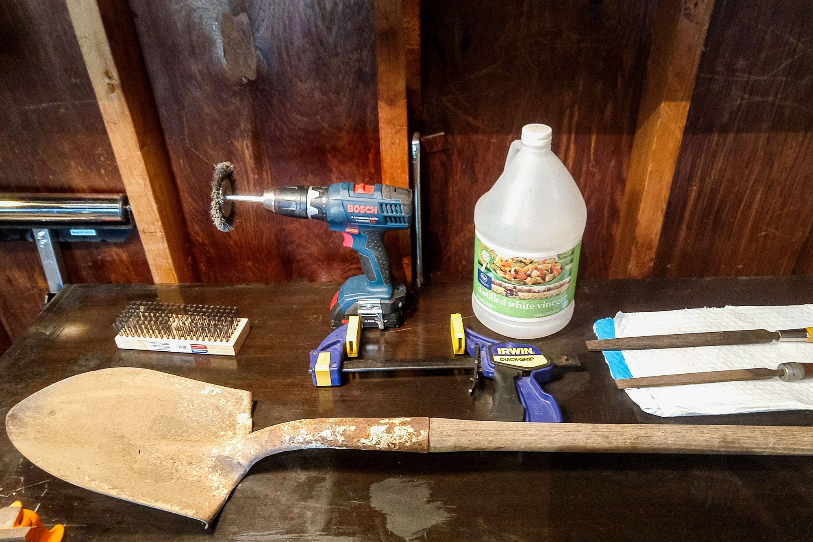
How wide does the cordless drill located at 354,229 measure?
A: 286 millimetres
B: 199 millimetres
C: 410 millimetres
B
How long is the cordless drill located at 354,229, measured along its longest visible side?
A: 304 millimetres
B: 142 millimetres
A
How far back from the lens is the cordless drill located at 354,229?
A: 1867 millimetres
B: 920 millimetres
B
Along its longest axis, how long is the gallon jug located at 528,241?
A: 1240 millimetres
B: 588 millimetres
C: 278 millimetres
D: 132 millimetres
C
